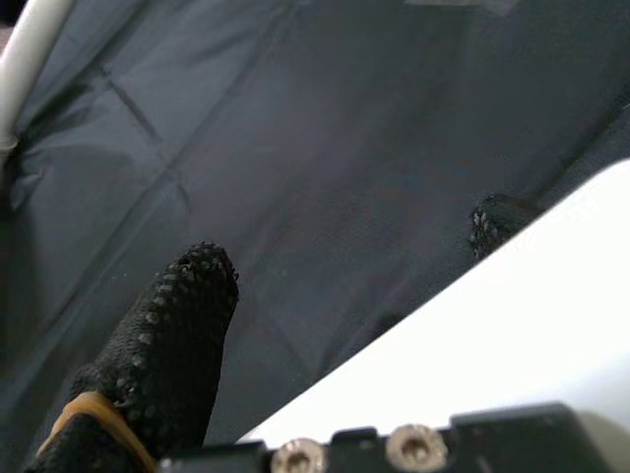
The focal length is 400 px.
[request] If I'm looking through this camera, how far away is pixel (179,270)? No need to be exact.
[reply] 8 centimeters
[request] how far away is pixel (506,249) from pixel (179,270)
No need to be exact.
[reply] 6 centimeters
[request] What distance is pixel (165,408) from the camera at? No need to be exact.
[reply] 6 centimeters
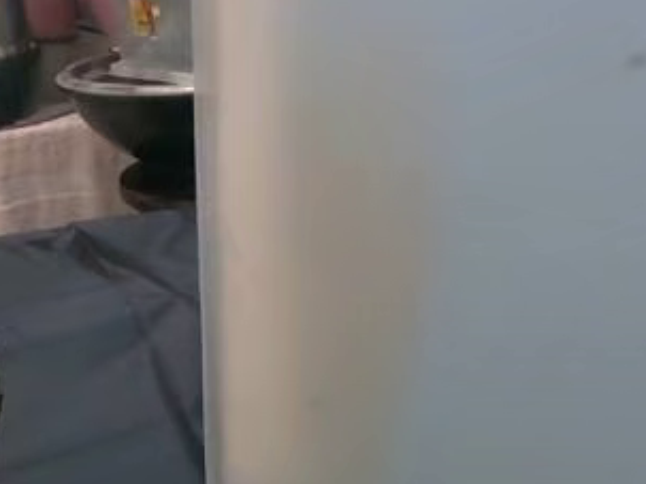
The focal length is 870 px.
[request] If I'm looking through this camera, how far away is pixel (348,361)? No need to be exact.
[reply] 6 centimeters
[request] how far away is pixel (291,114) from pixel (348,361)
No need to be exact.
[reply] 2 centimeters
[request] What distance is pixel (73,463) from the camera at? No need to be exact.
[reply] 43 centimeters
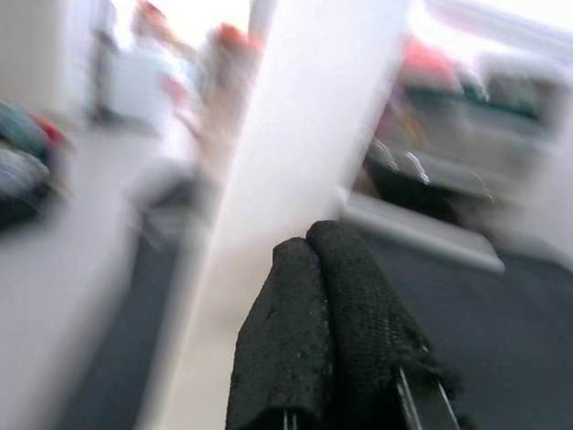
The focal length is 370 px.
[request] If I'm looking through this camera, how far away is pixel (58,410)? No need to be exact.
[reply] 21 centimeters
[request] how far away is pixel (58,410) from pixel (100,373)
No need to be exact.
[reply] 3 centimeters
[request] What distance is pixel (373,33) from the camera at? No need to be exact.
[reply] 9 centimeters
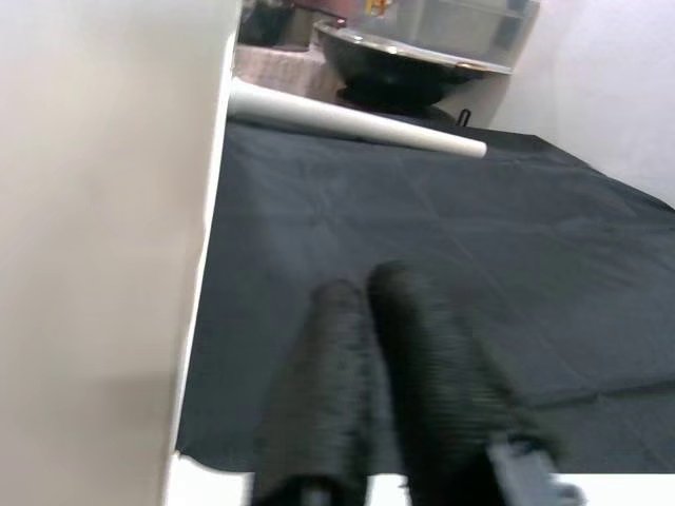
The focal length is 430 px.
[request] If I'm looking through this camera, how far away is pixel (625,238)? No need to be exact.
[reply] 50 centimeters
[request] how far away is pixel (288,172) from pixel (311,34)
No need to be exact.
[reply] 75 centimeters
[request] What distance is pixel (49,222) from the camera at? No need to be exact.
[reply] 7 centimeters
